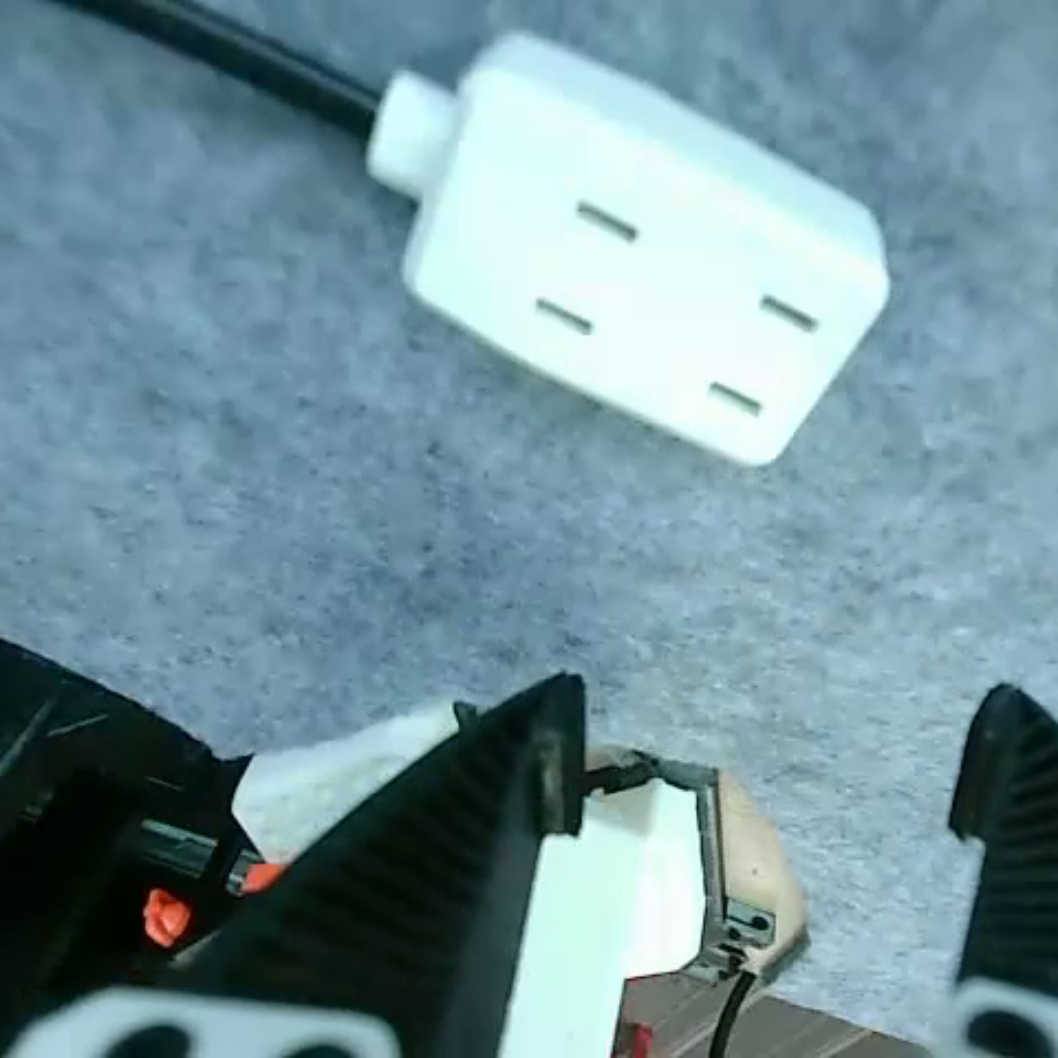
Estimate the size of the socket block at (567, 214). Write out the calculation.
True size: about 5.5 cm
Opposite edges: (378, 110), (843, 366)
Size in the image = sqrt((843 - 378)^2 + (366 - 110)^2) = 531 px
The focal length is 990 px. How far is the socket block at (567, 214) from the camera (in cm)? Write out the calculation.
Distance = focal length * true size / size in the image = 990 * 5.5 / 531 = 10.3 cm
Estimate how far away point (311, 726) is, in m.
0.20
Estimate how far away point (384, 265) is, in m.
0.13
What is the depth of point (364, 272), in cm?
12.7
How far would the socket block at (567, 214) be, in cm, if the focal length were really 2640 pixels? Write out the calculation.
Distance = focal length * true size / size in the image = 2640 * 5.5 / 531 = 27.3 cm
